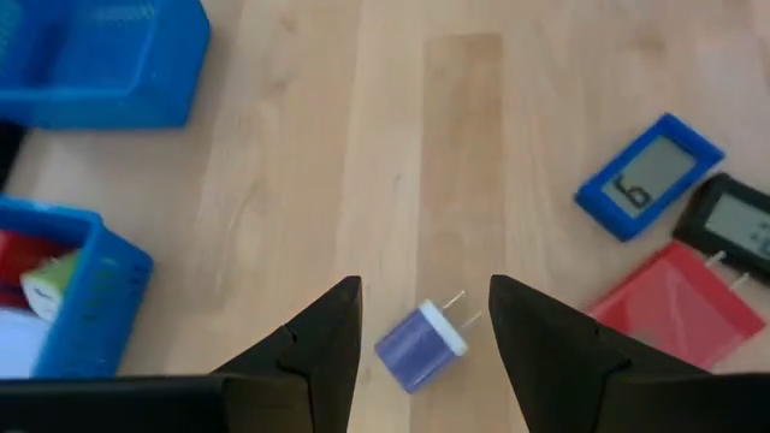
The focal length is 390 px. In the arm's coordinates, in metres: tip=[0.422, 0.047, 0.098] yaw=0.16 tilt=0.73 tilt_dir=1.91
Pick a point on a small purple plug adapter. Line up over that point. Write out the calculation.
Small purple plug adapter: at (420, 344)
Going straight down, the gripper lands at: (435, 318)
Offset right in the image ~ -0.007 m
Offset up in the image ~ -0.011 m
Image right, in the arm's axes = (cos(yaw), sin(yaw)) = (cos(0.16), sin(0.16)) = (0.987, 0.159)
Image up, in the arm's axes = (-sin(yaw), cos(yaw)) = (-0.159, 0.987)
Move = offset right * image right + offset up * image up = -0.007 * (0.987, 0.159) + (-0.011) * (-0.159, 0.987) = (-0.005, -0.012) m
Target = tip + move = (0.422, 0.047) + (-0.005, -0.012) = (0.417, 0.035) m
Length of the move = sqrt((-0.005)**2 + (-0.012)**2) = 0.013 m
Lined up before the move (within 0.02 m)? 0.013 < 0.02, so yes
